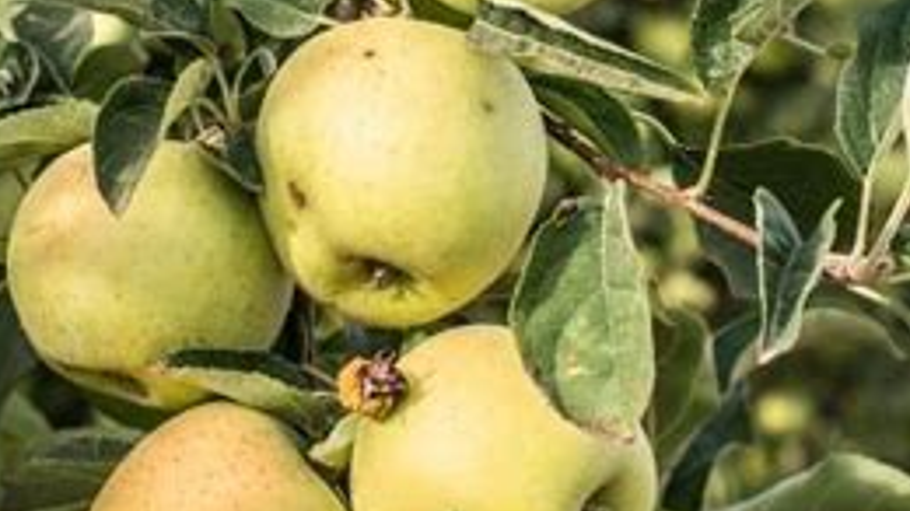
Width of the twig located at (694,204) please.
0.004m
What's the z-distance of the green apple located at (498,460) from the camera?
0.908m
